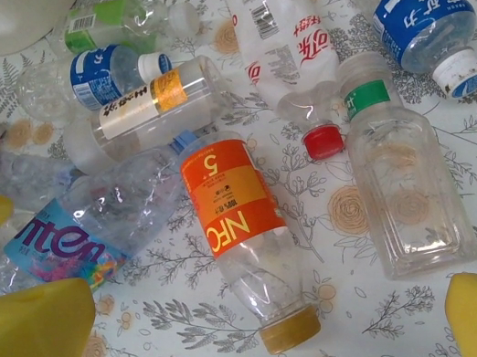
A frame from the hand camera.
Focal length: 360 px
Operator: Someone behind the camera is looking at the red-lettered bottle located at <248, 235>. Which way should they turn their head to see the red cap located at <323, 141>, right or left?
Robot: right
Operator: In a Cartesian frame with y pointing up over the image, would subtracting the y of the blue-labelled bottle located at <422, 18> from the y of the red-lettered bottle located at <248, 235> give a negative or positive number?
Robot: negative
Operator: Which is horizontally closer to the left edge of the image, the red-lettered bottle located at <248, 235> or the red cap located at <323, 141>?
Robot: the red-lettered bottle
